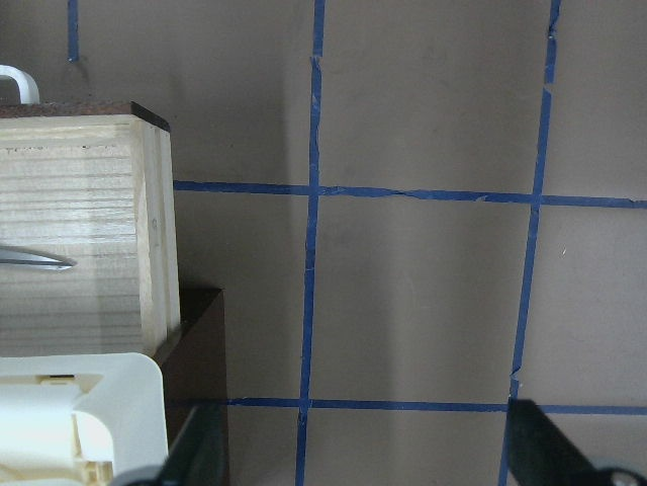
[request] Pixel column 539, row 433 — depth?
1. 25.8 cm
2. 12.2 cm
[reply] 2
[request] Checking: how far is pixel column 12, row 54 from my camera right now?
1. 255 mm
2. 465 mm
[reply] 2
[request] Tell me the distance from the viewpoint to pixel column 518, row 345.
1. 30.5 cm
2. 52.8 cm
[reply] 2
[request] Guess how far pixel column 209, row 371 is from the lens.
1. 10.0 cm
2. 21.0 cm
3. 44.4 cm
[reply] 3
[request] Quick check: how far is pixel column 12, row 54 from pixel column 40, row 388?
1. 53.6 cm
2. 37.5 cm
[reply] 2
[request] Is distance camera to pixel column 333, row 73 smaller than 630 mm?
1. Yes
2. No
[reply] 1
